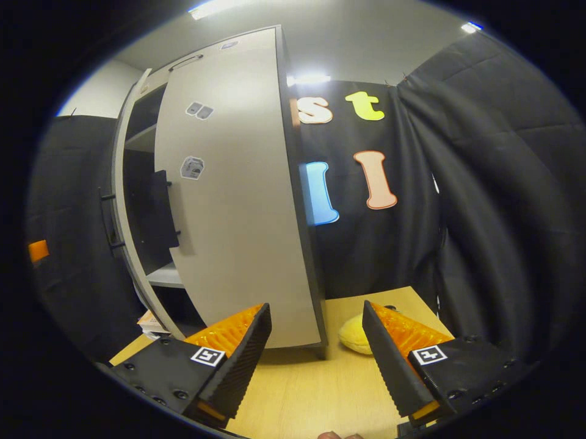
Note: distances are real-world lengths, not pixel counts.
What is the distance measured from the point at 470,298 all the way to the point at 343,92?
4.519 ft

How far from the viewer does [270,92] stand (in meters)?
0.280

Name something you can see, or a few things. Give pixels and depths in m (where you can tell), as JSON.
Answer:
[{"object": "shelf", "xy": [166, 277], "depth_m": 0.486}, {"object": "wooden table", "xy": [315, 390]}]

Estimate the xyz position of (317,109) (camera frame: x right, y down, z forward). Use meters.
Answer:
(0.106, -0.634, 0.834)

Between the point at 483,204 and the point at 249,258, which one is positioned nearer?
the point at 249,258

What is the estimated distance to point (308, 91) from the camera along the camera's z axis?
2.841 feet

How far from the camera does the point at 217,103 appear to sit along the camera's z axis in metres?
0.268

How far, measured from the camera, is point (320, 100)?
33.54 inches

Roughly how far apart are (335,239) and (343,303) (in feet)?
1.070

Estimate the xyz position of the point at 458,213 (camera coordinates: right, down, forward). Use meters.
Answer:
(0.698, -0.034, 0.605)

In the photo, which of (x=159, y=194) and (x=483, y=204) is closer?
(x=159, y=194)

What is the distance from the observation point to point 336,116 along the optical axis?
0.845m

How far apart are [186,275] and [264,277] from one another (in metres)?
0.153

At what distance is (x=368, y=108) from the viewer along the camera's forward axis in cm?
86.8

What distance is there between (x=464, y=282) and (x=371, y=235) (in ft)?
1.733

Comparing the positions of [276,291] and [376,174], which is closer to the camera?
[276,291]

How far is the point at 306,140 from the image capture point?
80.6 centimetres

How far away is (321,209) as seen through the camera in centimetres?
76.5
